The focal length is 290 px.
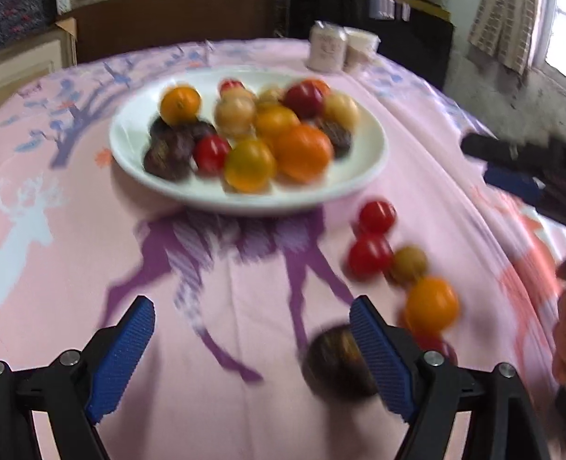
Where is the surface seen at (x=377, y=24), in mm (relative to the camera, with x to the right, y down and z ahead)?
(460, -924, 1012)

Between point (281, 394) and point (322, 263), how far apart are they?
8.9cm

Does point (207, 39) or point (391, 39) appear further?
point (391, 39)

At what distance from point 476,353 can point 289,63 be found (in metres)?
0.52

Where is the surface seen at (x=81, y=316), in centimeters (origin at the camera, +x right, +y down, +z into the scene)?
(-11.8, 5.3, 13.4)

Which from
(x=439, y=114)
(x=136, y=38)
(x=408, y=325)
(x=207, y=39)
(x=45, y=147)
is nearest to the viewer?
(x=408, y=325)

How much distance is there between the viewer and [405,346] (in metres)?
0.08

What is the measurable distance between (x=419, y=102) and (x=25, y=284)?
1.807 ft

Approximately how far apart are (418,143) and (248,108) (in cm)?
21.6

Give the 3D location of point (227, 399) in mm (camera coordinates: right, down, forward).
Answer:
(-26, 85, 124)

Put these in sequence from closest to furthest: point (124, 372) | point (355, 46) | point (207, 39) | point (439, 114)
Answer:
point (124, 372)
point (439, 114)
point (355, 46)
point (207, 39)

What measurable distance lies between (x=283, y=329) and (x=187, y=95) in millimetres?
190

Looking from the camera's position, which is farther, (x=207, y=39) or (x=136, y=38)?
(x=207, y=39)

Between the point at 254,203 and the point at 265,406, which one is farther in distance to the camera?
the point at 254,203

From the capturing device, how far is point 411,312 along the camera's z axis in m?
0.15

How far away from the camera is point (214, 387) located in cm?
12.7

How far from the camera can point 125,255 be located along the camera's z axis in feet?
0.55

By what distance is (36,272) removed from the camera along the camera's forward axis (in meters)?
0.14

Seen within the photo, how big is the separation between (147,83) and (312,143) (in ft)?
1.02

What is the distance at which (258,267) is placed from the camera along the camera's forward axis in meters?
0.18

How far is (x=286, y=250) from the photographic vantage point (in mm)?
191

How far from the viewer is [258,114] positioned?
0.813 feet

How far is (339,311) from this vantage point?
0.17 meters
